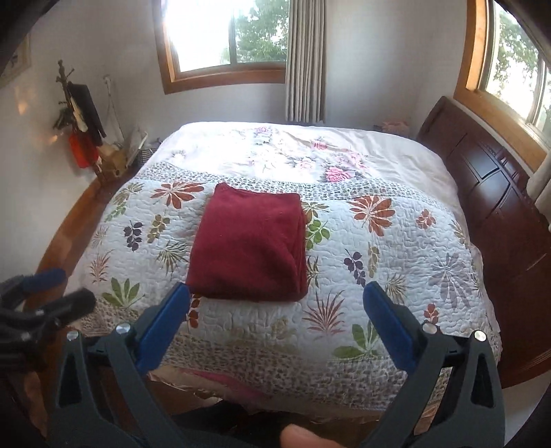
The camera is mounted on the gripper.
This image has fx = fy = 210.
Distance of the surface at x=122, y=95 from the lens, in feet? 5.8 ft
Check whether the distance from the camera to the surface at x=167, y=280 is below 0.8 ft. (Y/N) N
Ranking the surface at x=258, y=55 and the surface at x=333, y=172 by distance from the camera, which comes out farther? the surface at x=258, y=55
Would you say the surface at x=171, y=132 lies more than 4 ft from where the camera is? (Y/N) Y
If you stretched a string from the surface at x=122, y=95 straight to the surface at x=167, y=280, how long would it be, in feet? 9.2 ft
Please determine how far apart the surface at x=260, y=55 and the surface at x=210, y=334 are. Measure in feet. 7.5 ft
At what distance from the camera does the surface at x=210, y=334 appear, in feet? 1.2 ft
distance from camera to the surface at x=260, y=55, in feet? 5.3 ft
